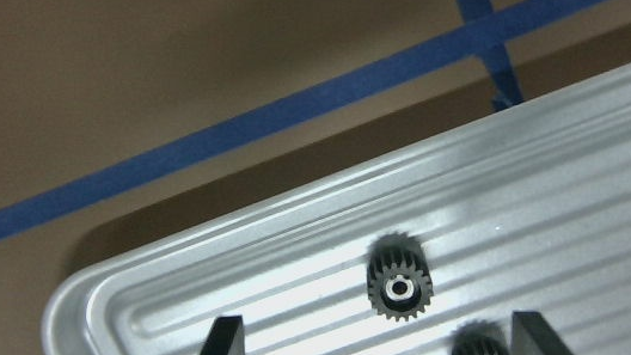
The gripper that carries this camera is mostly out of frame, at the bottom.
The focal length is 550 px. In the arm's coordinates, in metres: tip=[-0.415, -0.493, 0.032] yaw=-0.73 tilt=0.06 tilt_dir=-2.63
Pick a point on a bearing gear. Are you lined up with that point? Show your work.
Bearing gear: at (399, 286)
Going straight down, the gripper lands at: (373, 306)
Offset right in the image ≈ 0.009 m
Offset up in the image ≈ 0.004 m
Image right, in the arm's axes = (cos(yaw), sin(yaw)) = (cos(-0.73), sin(-0.73)) = (0.745, -0.667)
Image up, in the arm's axes = (-sin(yaw), cos(yaw)) = (0.667, 0.745)
Move = offset right × image right + offset up × image up = 0.009 × (0.745, -0.667) + 0.004 × (0.667, 0.745) = (0.009, -0.003) m
Goal = tip + move = (-0.415, -0.493) + (0.009, -0.003) = (-0.406, -0.496) m
Length of the move = √(0.009² + (-0.003)²) = 0.009 m
Lined up (within 0.02 m)? 0.009 < 0.02, so yes
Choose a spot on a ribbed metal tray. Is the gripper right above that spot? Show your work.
Ribbed metal tray: at (564, 207)
Going straight down, the gripper lands at: (373, 306)
Offset right in the image ≈ 0.064 m
Offset up in the image ≈ 0.030 m
Image right, in the arm's axes = (cos(yaw), sin(yaw)) = (cos(-0.73), sin(-0.73)) = (0.745, -0.667)
Image up, in the arm's axes = (-sin(yaw), cos(yaw)) = (0.667, 0.745)
Move = offset right × image right + offset up × image up = 0.064 × (0.745, -0.667) + 0.030 × (0.667, 0.745) = (0.068, -0.020) m
Goal = tip + move = (-0.415, -0.493) + (0.068, -0.020) = (-0.347, -0.513) m
Length of the move = √(0.068² + (-0.020)²) = 0.071 m
Lined up (within 0.02 m)? 0.071 ≥ 0.02, so no
